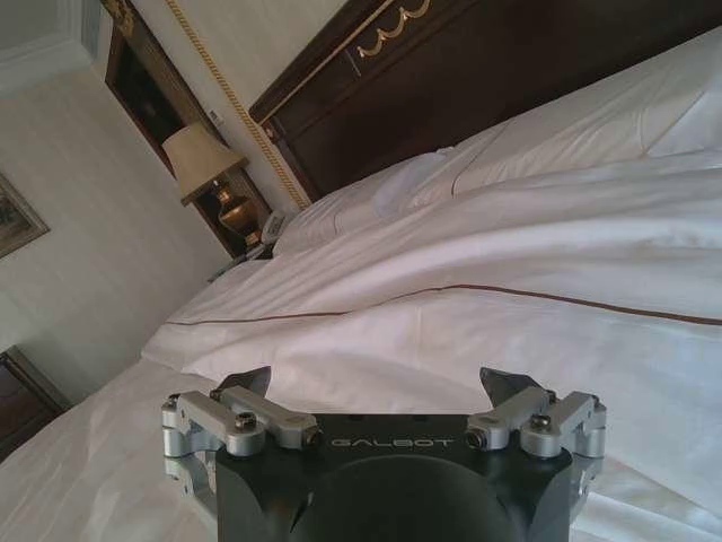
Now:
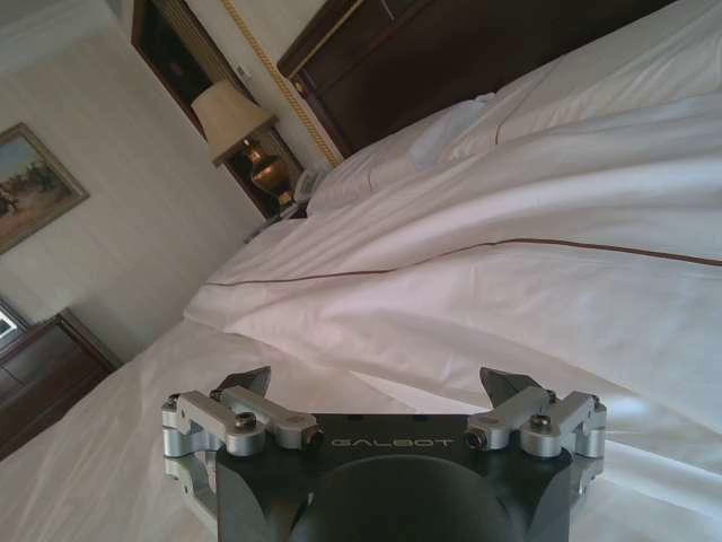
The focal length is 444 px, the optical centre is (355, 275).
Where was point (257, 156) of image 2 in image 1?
[226, 197]
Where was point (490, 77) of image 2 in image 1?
[448, 133]
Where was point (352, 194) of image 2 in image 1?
[318, 237]
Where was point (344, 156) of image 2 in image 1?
[312, 200]
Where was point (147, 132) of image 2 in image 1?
[115, 169]
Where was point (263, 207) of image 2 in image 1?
[230, 247]
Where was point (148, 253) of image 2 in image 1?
[108, 290]
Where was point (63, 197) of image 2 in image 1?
[21, 230]
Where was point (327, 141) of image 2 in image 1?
[296, 185]
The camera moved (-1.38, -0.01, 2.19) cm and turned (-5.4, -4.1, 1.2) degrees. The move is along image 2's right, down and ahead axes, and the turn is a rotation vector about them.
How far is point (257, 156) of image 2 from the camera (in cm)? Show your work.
In image 1: (226, 197)
Lens distortion: small
With the camera's turn undone = (226, 197) rotated by (5.4, 4.1, -1.2) degrees = (255, 157)
Shift in x = 255 - 257 = -2 px, too small to triangulate
Depth ~ 243.4 cm
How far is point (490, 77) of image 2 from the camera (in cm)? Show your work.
In image 1: (448, 133)
Lens distortion: small
With the camera's turn undone = (448, 133) rotated by (5.4, 4.1, -1.2) degrees = (482, 80)
Shift in x = 482 - 490 = -8 px, too small to triangulate
Depth ~ 131.2 cm
